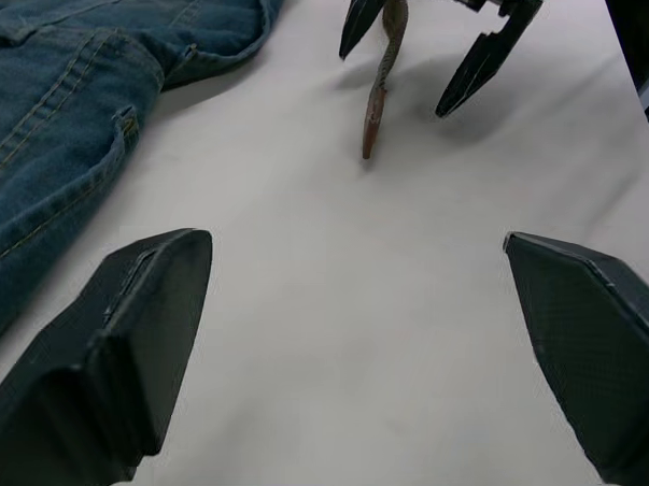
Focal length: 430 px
(1) Quick one: depth of pixel <314, 198>? Round it.
Solution: 22 cm or so.
(2) Pixel <16, 188> and pixel <399, 119>: which of them is farther from the lens?
Solution: Looks like pixel <399, 119>.
(3) Can you see whether pixel <43, 227> or pixel <338, 98> is farther from the camera?
Solution: It's pixel <338, 98>.
